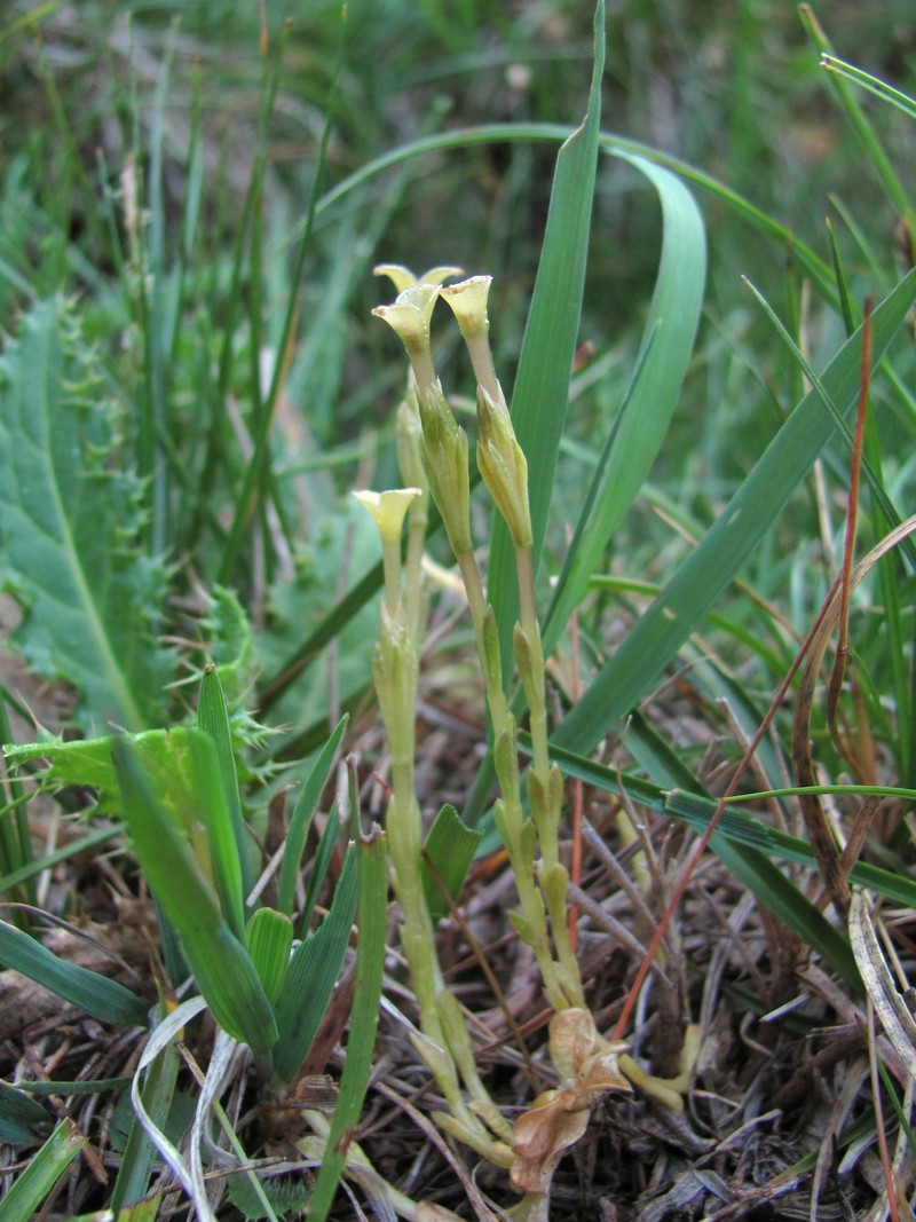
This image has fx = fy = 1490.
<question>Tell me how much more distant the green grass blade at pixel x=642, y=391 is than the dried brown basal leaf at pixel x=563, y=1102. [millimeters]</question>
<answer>That's about 29 millimeters.</answer>
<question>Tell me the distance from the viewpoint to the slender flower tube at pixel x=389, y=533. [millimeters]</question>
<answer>146 millimeters.</answer>
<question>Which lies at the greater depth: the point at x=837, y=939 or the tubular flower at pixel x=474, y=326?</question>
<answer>The point at x=837, y=939 is more distant.</answer>
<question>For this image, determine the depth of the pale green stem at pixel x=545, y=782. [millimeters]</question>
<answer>Close to 139 millimeters.</answer>
